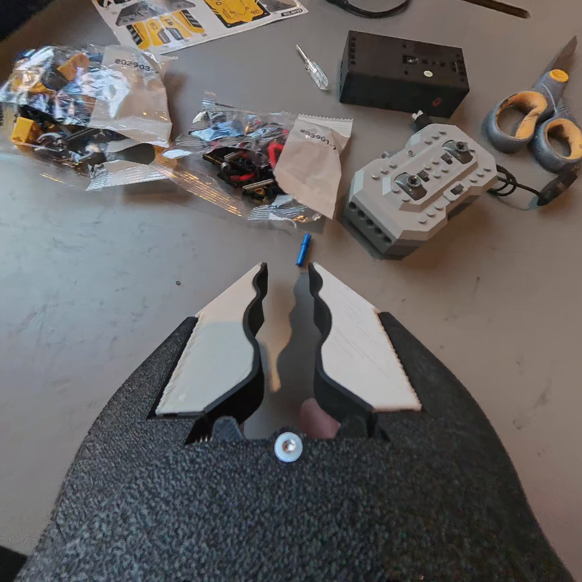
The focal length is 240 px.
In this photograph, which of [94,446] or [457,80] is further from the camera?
[457,80]

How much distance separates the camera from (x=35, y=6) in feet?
0.737

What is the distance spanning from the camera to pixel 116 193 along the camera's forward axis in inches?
6.94

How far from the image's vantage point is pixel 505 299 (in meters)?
0.173

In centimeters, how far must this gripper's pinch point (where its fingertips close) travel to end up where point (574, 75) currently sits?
38.7

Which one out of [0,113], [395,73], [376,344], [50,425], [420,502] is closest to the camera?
[420,502]

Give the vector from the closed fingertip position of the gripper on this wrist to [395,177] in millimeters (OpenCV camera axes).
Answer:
(66, -57, 0)

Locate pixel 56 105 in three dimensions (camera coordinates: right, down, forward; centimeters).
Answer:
(-14.8, -11.7, 15.4)

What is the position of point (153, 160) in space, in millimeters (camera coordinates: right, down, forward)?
(-100, -95, 178)

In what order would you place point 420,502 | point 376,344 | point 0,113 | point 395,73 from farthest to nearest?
1. point 395,73
2. point 0,113
3. point 376,344
4. point 420,502

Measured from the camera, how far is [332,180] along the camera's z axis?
16.7cm

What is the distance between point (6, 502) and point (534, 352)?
1.013 feet

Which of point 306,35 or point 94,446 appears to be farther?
point 306,35

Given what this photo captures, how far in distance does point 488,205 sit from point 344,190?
0.390ft

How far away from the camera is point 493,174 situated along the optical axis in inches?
6.43

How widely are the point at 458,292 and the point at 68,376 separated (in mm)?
250

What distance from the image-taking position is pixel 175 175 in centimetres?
16.8

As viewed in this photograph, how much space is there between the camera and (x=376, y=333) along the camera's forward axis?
3.43 inches

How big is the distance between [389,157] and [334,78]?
0.128 m

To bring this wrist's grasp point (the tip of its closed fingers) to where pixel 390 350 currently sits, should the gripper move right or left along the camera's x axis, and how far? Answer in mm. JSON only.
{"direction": "right", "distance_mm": 33}

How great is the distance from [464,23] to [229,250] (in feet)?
1.246

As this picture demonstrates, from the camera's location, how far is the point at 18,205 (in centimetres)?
16.7

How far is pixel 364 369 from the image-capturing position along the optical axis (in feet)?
0.241

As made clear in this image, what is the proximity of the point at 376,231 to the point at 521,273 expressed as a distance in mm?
119

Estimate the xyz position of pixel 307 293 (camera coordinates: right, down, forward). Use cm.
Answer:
(1.1, 0.2, 16.4)

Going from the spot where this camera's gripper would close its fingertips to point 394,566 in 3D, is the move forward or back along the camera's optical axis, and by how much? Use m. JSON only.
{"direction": "back", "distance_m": 0.115}

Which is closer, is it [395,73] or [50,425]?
[50,425]
